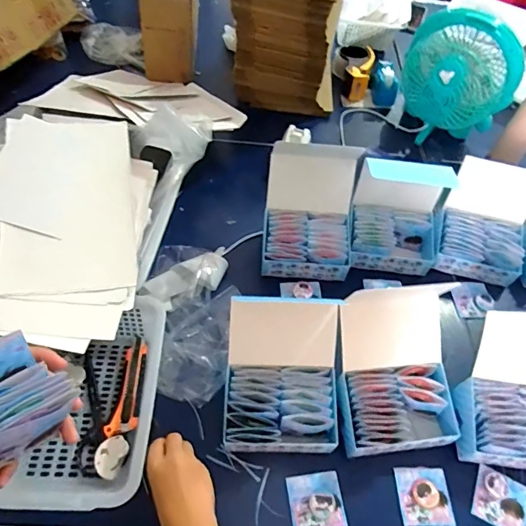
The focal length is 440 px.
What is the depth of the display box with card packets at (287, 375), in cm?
58.8
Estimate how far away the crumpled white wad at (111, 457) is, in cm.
56.6
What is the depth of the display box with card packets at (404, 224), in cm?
74.1
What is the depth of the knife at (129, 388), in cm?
61.4
